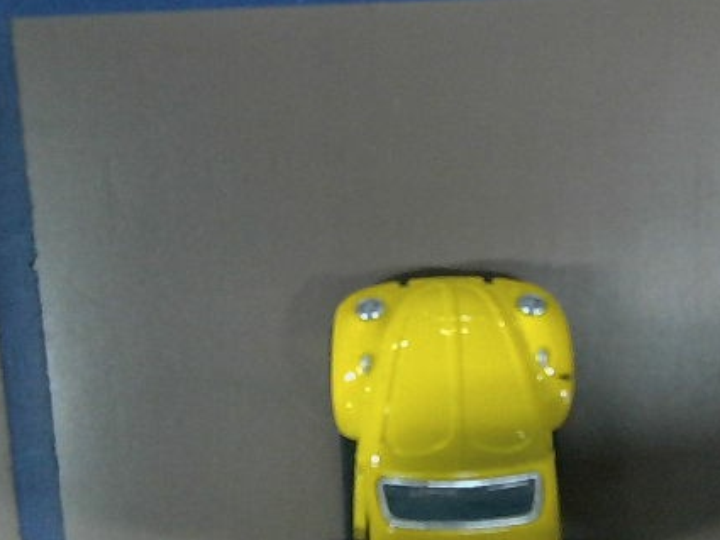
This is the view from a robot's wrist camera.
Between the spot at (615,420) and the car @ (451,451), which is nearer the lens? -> The car @ (451,451).
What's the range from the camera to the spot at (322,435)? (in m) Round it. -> 0.18 meters.
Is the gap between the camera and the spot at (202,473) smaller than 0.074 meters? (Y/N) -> N.
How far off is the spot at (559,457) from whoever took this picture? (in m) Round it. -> 0.17 meters.
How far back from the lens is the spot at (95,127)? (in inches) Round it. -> 7 inches.
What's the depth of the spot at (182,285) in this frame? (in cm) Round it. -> 18 centimeters.
